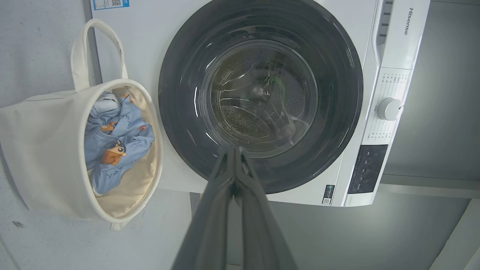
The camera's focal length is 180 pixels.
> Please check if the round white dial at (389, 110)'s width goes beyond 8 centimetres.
no
